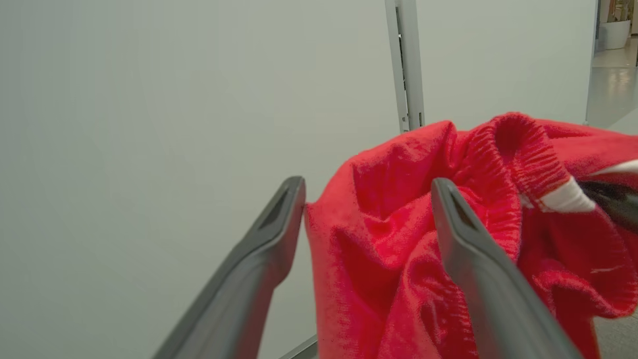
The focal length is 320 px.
Depth reading at point (290, 168)?
Answer: 0.649 m
Looking at this photo, what's the depth of point (280, 33)?
Answer: 0.586 m
How far is point (123, 350) from where the picture was taken?
Answer: 0.569 m
